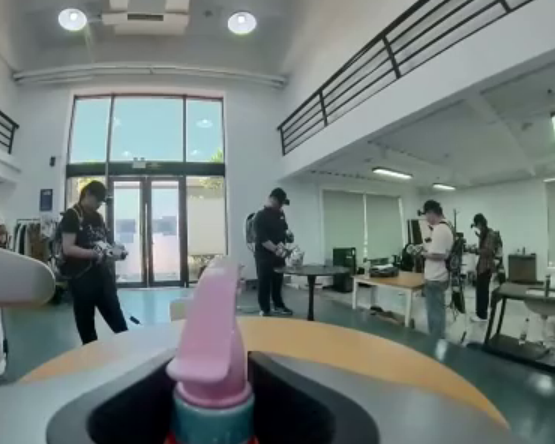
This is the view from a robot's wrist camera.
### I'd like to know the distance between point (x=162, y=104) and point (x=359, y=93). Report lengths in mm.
3572

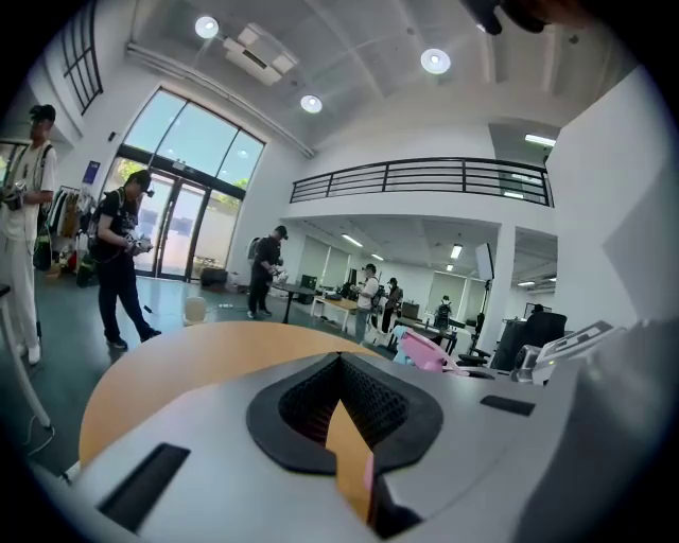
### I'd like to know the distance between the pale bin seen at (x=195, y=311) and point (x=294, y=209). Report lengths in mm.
3443

